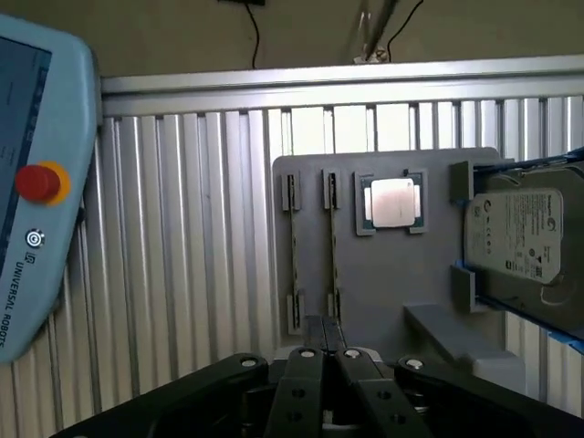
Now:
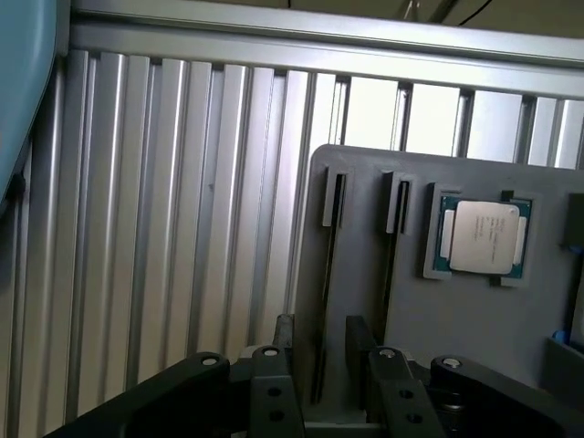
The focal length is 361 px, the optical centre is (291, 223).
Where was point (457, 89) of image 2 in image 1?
[363, 106]
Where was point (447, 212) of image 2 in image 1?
[365, 189]
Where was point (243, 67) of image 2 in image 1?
[217, 113]
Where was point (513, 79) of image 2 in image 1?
[400, 94]
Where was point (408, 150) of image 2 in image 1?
[336, 151]
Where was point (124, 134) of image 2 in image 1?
[144, 170]
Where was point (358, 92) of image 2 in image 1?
[297, 118]
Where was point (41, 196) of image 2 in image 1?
[94, 220]
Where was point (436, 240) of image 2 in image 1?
[362, 209]
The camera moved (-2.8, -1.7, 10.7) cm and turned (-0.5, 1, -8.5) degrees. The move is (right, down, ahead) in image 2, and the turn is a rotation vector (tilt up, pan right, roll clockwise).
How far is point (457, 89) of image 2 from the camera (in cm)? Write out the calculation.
Same point in image 1: (363, 106)
Lens distortion: small
With the camera's turn undone = (363, 106) rotated by (0.5, -1, 8.5) degrees = (373, 114)
Shift in x = 373 - 457 = -84 px
Pixels from centre = 373 - 291 = 82 px
Depth = (focal length * move right - pixels from centre * move ahead) / shift = (361 * (-2.8) - 82 * 10.7) / (-84) = (-1010.8 - 877.4) / (-84) = -1888.2 / (-84) = 22.5 cm
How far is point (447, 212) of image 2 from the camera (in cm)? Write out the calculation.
Same point in image 1: (365, 189)
Lens distortion: small
With the camera's turn undone = (365, 189) rotated by (0.5, -1, 8.5) degrees = (363, 197)
Shift in x = 363 - 447 = -84 px
Pixels from centre = 363 - 291 = 72 px
Depth = (focal length * move right - pixels from centre * move ahead) / shift = (361 * (-2.8) - 72 * 10.7) / (-84) = (-1010.8 - 770.4) / (-84) = -1781.2 / (-84) = 21.2 cm
